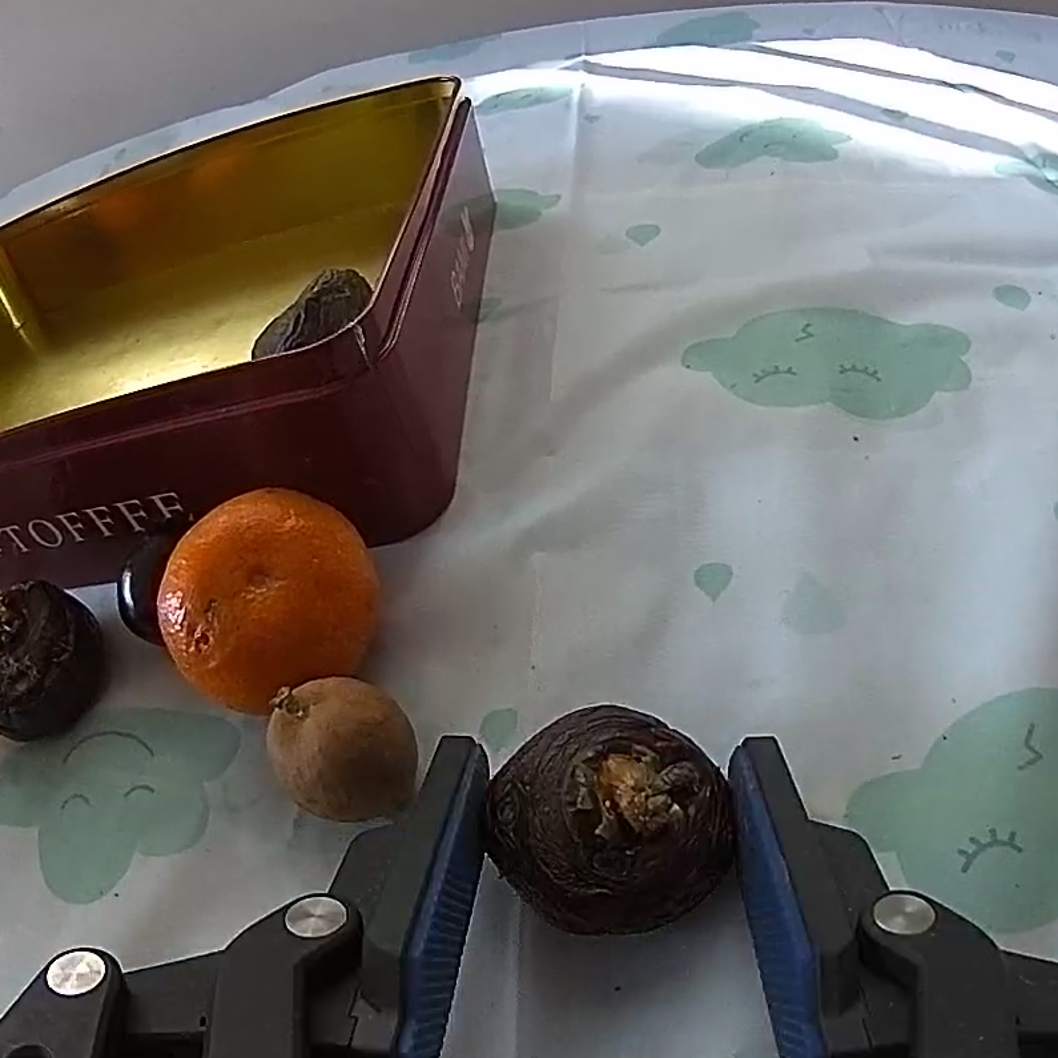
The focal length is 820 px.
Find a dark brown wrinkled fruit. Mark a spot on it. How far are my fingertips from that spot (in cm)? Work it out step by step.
Where the fingertips would meet: at (615, 780), depth ≈ 12.9 cm
Dark brown wrinkled fruit: at (608, 815), depth ≈ 10.5 cm
Ahead = object depth - fingertip depth = 10.5 - 12.9 = -2.4 cm
Right of the fingertips ≈ -0.1 cm
Down from the fingertips ≈ -0.2 cm
Total distance = √(ahead² + right² + down²) = √((-2.4)² + (-0.1)² + (-0.2)²) = 2.4 cm
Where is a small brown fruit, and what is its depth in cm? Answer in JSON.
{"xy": [342, 743], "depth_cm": 11.9}
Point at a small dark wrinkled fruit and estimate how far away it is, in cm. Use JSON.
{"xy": [31, 678], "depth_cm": 14.2}
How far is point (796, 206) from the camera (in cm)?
24.9
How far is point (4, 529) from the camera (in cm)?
16.4
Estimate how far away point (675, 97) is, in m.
0.333
